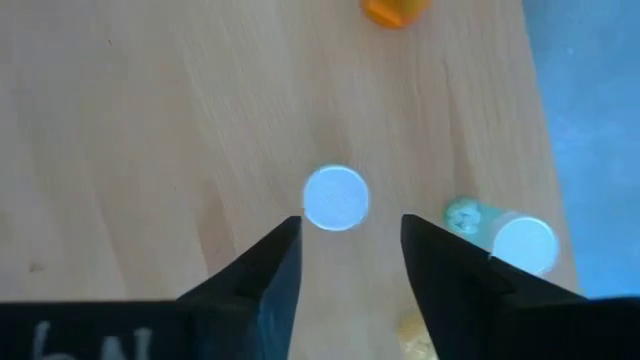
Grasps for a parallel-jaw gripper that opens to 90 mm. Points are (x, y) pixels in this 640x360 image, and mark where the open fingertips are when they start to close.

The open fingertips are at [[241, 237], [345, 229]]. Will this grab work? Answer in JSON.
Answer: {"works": false, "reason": "finger_hits_object"}

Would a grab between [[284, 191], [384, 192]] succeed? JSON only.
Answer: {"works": true}

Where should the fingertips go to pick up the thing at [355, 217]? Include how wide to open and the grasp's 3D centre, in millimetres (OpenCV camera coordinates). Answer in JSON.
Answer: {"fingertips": [[285, 193], [382, 185]], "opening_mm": 47, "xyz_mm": [8, 5, 155]}

